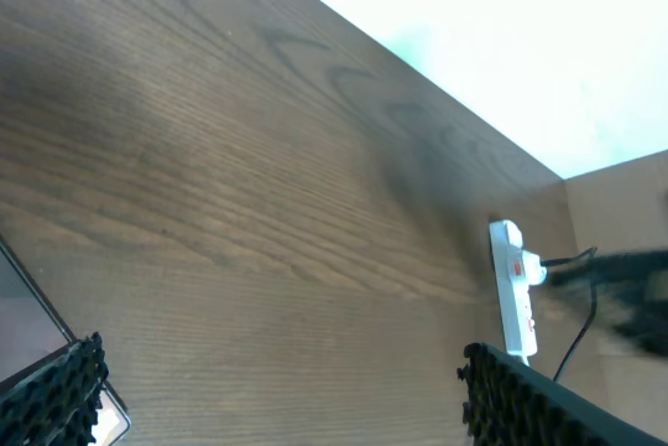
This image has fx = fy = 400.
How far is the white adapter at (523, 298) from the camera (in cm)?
61.2
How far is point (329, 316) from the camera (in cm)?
38.4
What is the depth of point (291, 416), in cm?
33.1
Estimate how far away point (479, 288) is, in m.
0.59
